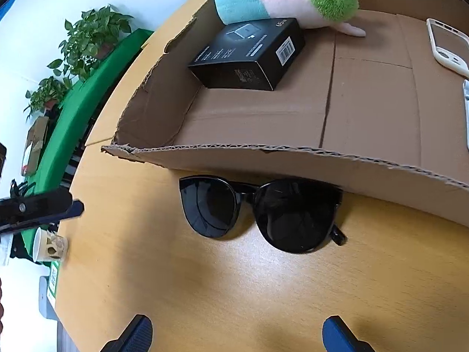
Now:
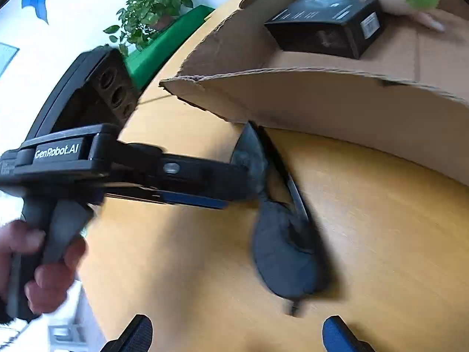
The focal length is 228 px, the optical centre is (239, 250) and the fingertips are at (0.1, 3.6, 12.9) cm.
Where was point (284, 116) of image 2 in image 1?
[206, 164]
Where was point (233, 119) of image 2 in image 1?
[169, 167]
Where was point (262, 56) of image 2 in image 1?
[190, 96]
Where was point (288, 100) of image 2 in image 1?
[204, 157]
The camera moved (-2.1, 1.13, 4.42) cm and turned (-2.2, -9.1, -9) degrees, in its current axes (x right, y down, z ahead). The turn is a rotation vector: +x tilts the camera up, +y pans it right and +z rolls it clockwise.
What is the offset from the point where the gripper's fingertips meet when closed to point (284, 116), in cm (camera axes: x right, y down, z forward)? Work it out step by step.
Match in image 1: (206, 164)
Lens distortion: too large to triangulate
Depth ≈ 14.2 cm
Right of the camera ≈ 3.2 cm
Down from the camera ≈ -9.7 cm
Offset = (right, down, depth) - fingertips = (3.2, -9.7, 14.2) - (0.1, 3.6, 12.9) = (3.1, -13.3, 1.3) cm
Between the fingers? no
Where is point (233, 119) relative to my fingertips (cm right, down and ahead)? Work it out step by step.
Match in image 1: (169, 167)
Lens distortion: too large to triangulate
Depth ≈ 19.8 cm
Right of the camera ≈ -0.6 cm
Down from the camera ≈ -12.8 cm
Offset = (right, down, depth) - fingertips = (-0.6, -12.8, 19.8) - (0.1, 3.6, 12.9) = (-0.7, -16.4, 6.9) cm
Between the fingers? no
